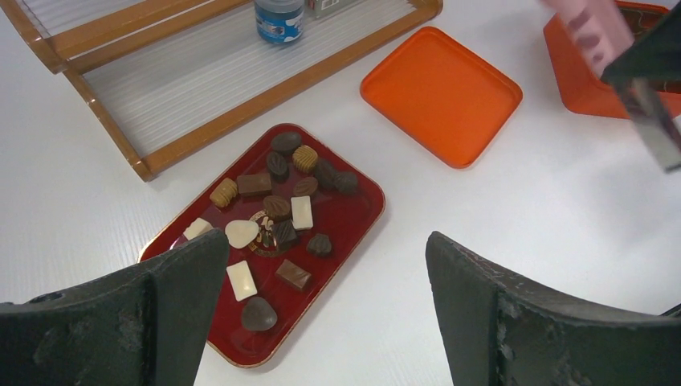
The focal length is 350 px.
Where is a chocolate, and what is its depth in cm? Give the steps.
Location: (291, 273)
Opposite edges: (280, 267), (308, 284)
Span in the image = √((308 − 280)² + (284 − 267)²) = 33 px
Real span ≈ 3.4 cm
Depth = focal length × real span ÷ span in the image = 350 × 3.4 ÷ 33 = 36.1 cm
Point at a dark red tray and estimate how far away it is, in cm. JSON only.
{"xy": [346, 215], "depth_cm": 40.3}
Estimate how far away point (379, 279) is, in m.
0.385
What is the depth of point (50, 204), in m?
0.369
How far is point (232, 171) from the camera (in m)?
0.397
